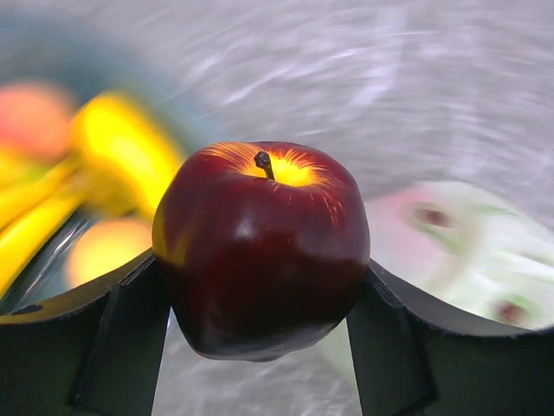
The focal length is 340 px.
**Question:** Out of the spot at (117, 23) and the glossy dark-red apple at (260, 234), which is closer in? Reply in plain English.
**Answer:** The glossy dark-red apple at (260, 234) sits closer.

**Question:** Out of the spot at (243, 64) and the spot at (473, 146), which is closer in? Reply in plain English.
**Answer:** The spot at (243, 64) sits closer.

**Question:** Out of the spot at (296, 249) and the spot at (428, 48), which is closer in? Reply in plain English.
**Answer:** The spot at (296, 249) sits closer.

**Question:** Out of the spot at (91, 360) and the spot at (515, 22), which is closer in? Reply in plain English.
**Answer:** The spot at (91, 360) sits closer.

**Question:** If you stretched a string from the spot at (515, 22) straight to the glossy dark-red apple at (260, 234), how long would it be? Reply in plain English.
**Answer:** 0.516 m

